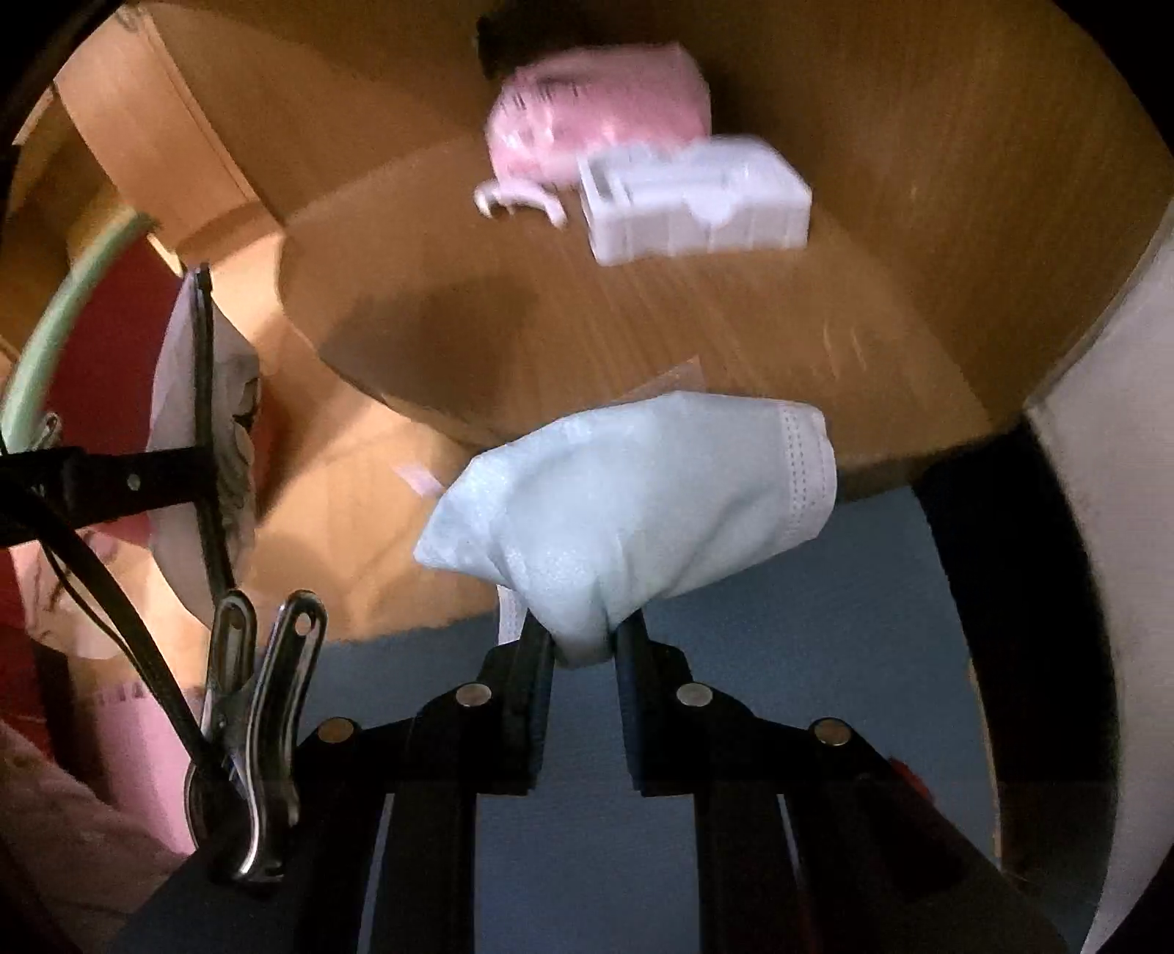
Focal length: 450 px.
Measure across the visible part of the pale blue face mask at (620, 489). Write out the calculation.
Real size ≈ 5.2 cm
Opposite edges: (576, 413), (682, 594)
Size in the image = √((682 − 576)² + (594 − 413)²) = 210 px
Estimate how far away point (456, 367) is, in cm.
18.7
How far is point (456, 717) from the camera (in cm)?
7.1
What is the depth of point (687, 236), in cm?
18.1
